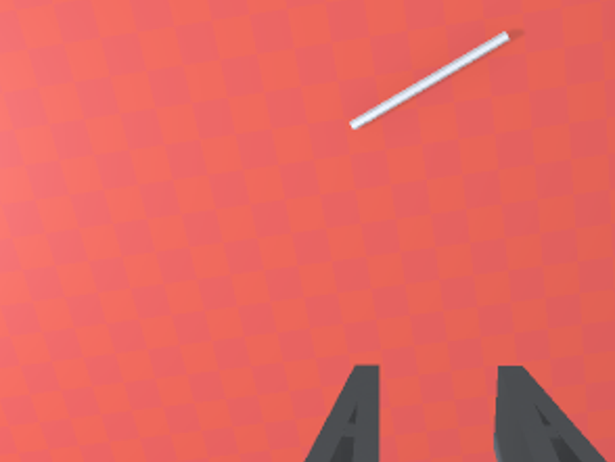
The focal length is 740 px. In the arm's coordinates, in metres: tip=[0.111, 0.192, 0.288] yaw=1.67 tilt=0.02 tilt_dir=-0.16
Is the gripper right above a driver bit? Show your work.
Driver bit: pixel (429, 80)
Spot straight below the gripper: (407, 161)
Error right in the image ~ 0.009 m
Error up in the image ~ 0.036 m
Image right, in the arm's axes = (cos(yaw), sin(yaw)) = (cos(1.67), sin(1.67)) = (-0.099, 0.995)
Image up, in the arm's axes = (-sin(yaw), cos(yaw)) = (-0.995, -0.099)
Move = error right * image right + error up * image up = 0.009 * (-0.099, 0.995) + 0.036 * (-0.995, -0.099) = (-0.037, 0.005) m
Goal = tip + move = (0.111, 0.192) + (-0.037, 0.005) = (0.074, 0.197) m
Distance to move = sqrt((-0.037)**2 + 0.005**2) = 0.037 m
Lined up (within 0.02 m)? 0.037 >= 0.02, so no
